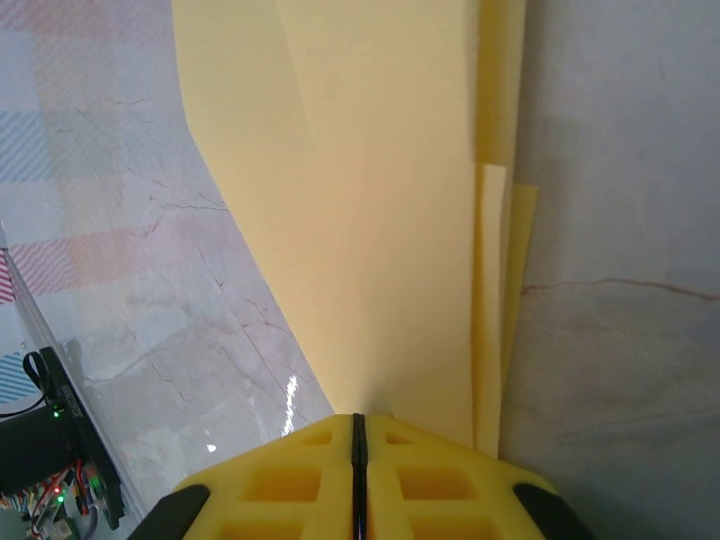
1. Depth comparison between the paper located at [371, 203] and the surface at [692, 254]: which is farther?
the paper located at [371, 203]
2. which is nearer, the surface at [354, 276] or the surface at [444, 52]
the surface at [444, 52]
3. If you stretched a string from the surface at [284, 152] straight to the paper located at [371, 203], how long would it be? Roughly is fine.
27 millimetres
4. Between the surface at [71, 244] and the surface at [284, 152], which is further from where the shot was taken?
the surface at [71, 244]
